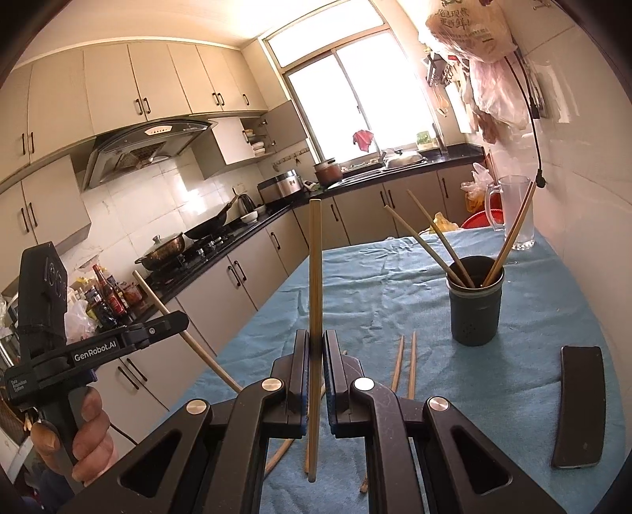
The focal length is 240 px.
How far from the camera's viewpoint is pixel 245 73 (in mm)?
1679

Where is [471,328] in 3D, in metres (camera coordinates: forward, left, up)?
(0.258, -0.205, -0.071)

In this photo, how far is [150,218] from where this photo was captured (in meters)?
1.344

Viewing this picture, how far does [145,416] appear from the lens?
72.2 centimetres

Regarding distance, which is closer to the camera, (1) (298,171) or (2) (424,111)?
(2) (424,111)

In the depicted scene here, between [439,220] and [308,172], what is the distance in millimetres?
1603

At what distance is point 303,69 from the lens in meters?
1.685

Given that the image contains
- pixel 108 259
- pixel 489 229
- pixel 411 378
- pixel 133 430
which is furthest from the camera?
pixel 108 259

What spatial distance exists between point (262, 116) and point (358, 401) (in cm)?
252.9

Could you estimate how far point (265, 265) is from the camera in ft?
4.975

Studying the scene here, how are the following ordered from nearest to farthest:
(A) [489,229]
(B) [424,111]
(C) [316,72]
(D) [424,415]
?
(D) [424,415] < (A) [489,229] < (B) [424,111] < (C) [316,72]

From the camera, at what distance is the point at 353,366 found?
0.299 feet

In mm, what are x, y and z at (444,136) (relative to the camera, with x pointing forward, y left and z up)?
(1446, -1027, 1059)

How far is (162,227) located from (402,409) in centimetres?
176.6

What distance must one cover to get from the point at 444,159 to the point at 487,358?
143.3 centimetres

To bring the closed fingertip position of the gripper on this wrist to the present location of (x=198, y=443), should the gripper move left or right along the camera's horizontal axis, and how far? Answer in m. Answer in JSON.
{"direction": "left", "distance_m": 0.032}

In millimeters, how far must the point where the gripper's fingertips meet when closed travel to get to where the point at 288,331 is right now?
356

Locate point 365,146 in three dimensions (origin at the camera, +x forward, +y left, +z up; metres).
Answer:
(1.650, -0.418, 0.978)

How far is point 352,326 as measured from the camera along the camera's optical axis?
1.366 ft

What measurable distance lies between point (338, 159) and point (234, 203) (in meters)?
1.025

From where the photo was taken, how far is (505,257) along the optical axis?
222mm

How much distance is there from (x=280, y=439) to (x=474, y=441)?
283mm

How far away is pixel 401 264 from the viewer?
53.7 centimetres

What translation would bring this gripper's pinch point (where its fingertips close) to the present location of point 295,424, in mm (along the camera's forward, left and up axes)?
(-66, 6, -9)

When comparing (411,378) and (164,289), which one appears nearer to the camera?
(411,378)

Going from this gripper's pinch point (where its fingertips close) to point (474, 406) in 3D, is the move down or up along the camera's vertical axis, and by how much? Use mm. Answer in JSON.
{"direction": "down", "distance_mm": 113}

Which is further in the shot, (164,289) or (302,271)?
(164,289)
